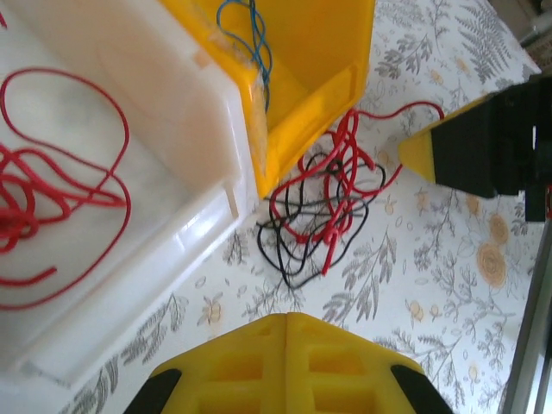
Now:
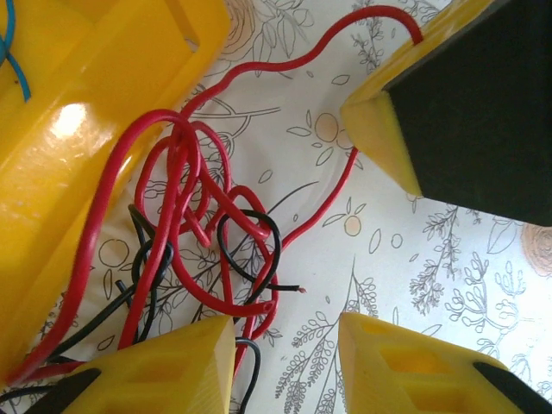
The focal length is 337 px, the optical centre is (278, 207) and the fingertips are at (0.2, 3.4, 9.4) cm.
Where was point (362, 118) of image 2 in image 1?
[413, 145]
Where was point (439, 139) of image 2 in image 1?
[444, 154]
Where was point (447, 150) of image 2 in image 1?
[447, 160]
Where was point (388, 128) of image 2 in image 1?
[424, 147]
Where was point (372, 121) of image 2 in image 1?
[416, 145]
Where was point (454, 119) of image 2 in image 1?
[452, 146]
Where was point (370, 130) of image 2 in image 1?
[416, 150]
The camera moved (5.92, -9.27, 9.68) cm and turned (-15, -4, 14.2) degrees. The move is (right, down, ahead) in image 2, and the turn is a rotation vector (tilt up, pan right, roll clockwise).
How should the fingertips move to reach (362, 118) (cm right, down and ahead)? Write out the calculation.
Match in image 1: (413, 145)
Lens distortion: small
Corrected for the turn = (413, 145) rotated by (15, 4, -14.2) degrees = (423, 4)
Parallax in y = 4 - 118 = -114 px
Pixels from centre = 4 - 207 = -203 px
Depth = (focal length * move down - pixels from centre * move ahead) / parallax = (337 * (-9.27) - (-203) * 9.68) / (-114) = (-3123.99 - (-1965.04)) / (-114) = -1158.95 / (-114) = 10.2 cm
Right of the camera = (x - centre x) * depth / focal length = (362 - 278) * 10.2 / 337 = 2.5 cm
Down from the camera = (y - centre y) * depth / focal length = (118 - 207) * 10.2 / 337 = -2.7 cm
Offset = (right, down, depth) - fingertips = (2.5, -2.7, 10.2) - (0.2, 3.4, 9.4) = (2.3, -6.1, 0.8) cm
Between the fingers? no
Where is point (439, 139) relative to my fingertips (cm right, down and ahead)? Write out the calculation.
Match in image 1: (444, 154)
Lens distortion: small
Corrected for the turn = (444, 154) rotated by (15, 4, -14.2) degrees = (460, 4)
Parallax in y = 4 - 139 = -135 px
Pixels from centre = 4 - 207 = -203 px
Depth = (focal length * move down - pixels from centre * move ahead) / parallax = (337 * (-9.27) - (-203) * 9.68) / (-135) = (-3123.99 - (-1965.04)) / (-135) = -1158.95 / (-135) = 8.6 cm
Right of the camera = (x - centre x) * depth / focal length = (439 - 278) * 8.6 / 337 = 4.1 cm
Down from the camera = (y - centre y) * depth / focal length = (139 - 207) * 8.6 / 337 = -1.7 cm
Offset = (right, down, depth) - fingertips = (4.1, -1.7, 8.6) - (0.2, 3.4, 9.4) = (3.9, -5.1, -0.8) cm
Between the fingers? no
